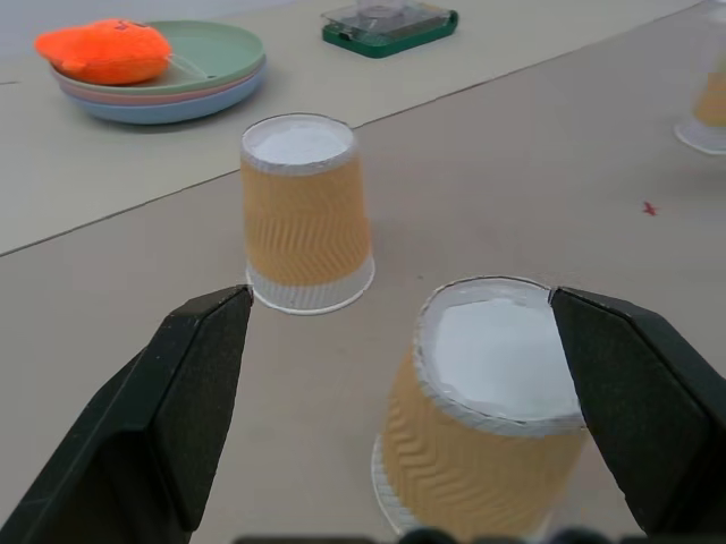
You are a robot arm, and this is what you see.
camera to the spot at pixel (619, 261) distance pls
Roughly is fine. 27 centimeters
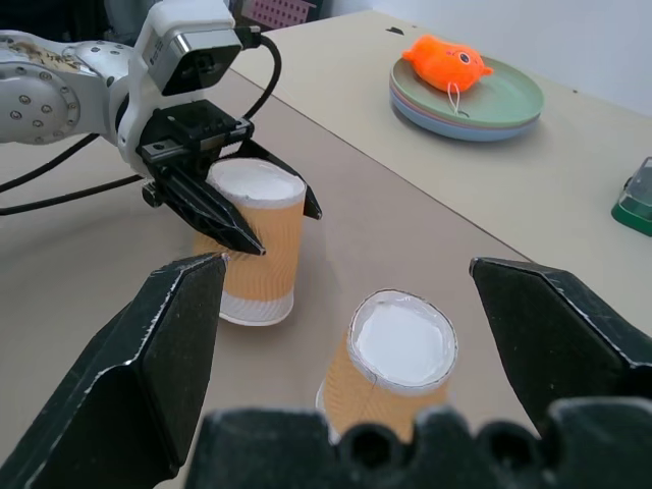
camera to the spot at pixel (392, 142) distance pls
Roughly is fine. 47 centimeters
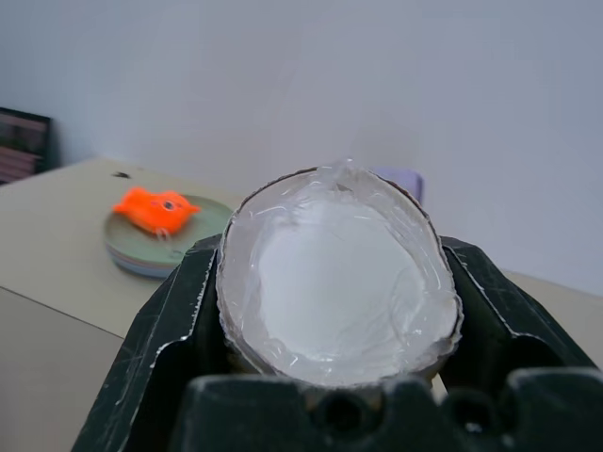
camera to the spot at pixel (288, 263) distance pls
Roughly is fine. 8 centimeters
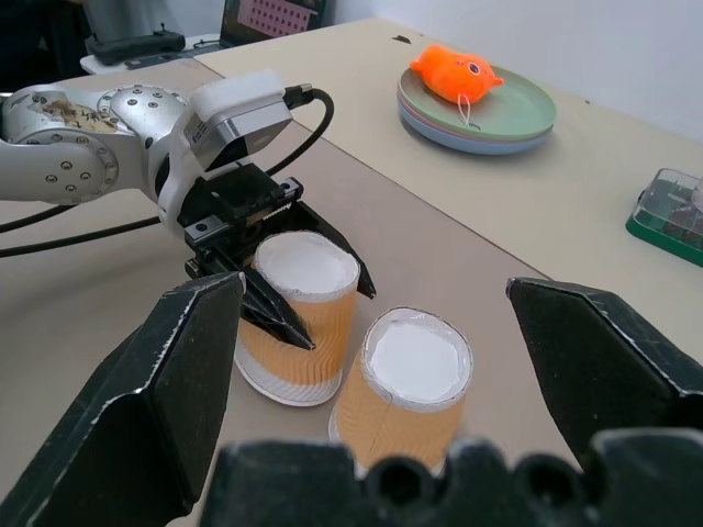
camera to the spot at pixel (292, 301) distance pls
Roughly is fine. 22 centimeters
